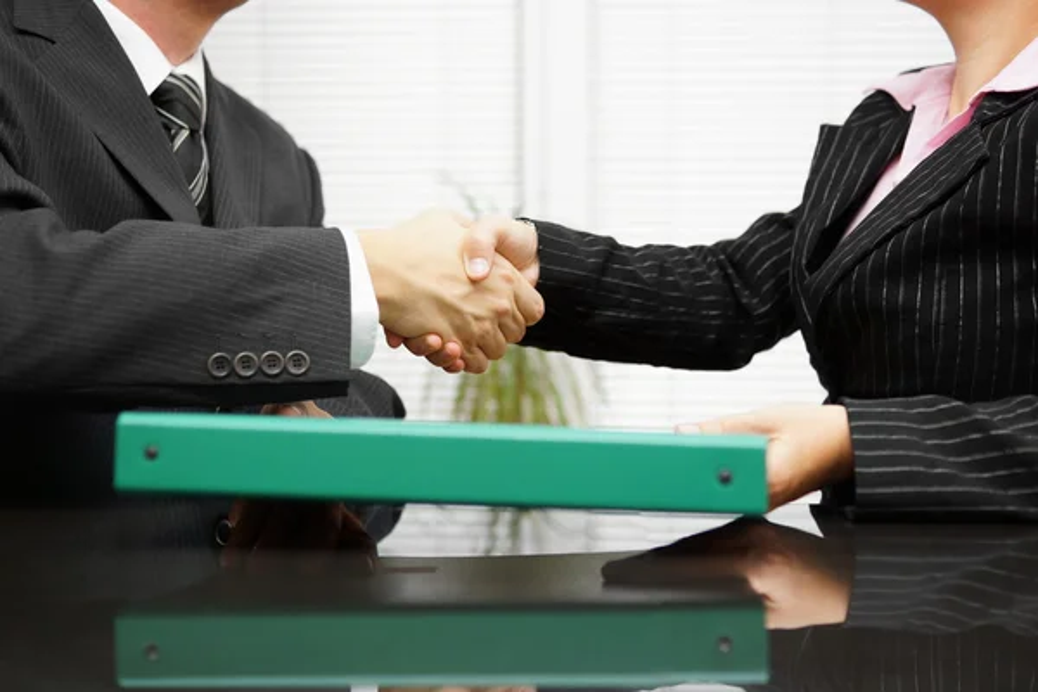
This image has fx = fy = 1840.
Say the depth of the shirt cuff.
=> roughly 1.184 m
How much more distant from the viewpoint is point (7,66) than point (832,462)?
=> roughly 0.202 m
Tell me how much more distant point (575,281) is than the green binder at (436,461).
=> roughly 0.528 m
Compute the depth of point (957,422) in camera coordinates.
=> roughly 1.087 m
